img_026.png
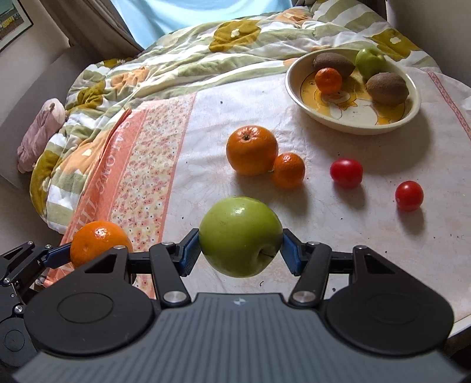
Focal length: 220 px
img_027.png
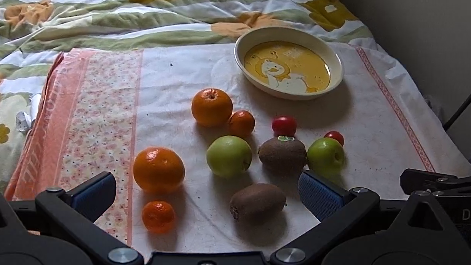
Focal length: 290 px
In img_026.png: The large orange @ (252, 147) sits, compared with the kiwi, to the left in the photo.
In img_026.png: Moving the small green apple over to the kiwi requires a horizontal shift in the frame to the right.
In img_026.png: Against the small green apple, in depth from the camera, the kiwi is farther.
